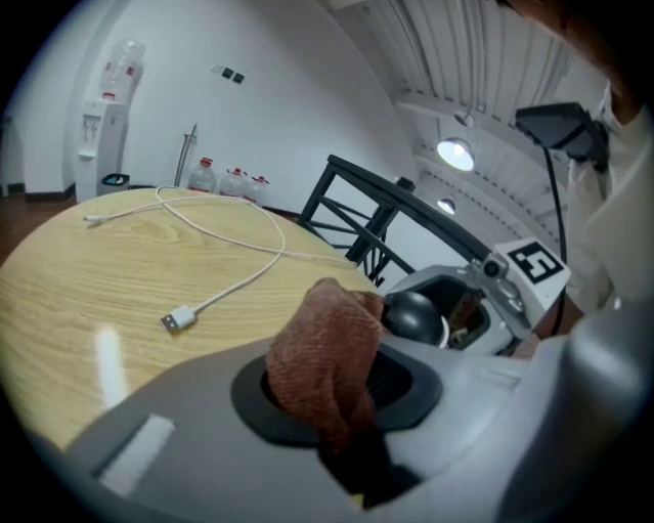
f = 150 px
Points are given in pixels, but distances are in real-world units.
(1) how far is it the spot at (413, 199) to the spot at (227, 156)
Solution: 65.9 inches.
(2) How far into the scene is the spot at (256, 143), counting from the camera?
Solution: 50.0 inches.
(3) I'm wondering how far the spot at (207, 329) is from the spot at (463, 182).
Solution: 195.7 inches.
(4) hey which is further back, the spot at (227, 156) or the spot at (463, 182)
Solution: The spot at (463, 182).
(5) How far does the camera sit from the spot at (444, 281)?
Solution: 5.8 inches.
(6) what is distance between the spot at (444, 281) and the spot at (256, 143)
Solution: 73.8 inches.
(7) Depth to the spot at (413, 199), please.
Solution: 18.6 inches.
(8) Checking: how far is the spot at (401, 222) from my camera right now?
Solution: 168.7 inches.
